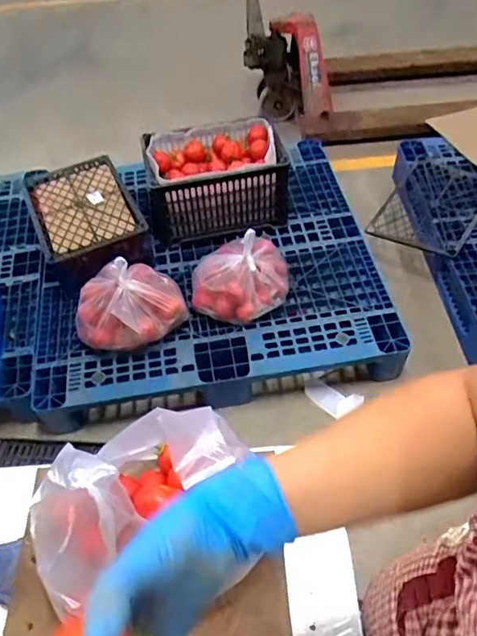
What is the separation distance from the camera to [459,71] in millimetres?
2405

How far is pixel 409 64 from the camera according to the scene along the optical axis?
2.456 m

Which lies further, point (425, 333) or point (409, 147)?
point (409, 147)

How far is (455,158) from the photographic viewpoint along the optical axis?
195.4cm

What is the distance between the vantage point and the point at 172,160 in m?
1.776

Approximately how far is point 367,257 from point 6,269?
1248mm

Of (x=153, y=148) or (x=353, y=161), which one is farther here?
(x=353, y=161)

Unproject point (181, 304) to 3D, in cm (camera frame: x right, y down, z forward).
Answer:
(-17.0, -3.9, 151.8)

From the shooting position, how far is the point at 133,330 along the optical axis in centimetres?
145.0

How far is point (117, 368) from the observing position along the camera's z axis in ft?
4.890

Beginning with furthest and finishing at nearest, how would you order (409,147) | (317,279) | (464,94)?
(464,94)
(409,147)
(317,279)

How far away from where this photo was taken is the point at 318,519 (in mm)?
331

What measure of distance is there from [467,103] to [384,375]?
4.478 ft

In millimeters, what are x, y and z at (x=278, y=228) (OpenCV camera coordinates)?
(143, -318, 1824)

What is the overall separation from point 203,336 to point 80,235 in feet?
1.655

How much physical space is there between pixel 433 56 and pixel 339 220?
113.1 centimetres

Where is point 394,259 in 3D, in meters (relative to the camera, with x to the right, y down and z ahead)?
(0.544, -0.202, 1.783)

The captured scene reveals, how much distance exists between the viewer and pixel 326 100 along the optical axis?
7.259 ft

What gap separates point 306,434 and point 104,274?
787 mm

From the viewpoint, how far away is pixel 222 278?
150.0cm

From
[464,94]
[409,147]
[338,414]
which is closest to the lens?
[338,414]

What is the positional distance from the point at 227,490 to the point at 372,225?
1.671 metres

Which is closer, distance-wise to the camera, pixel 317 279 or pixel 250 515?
pixel 250 515
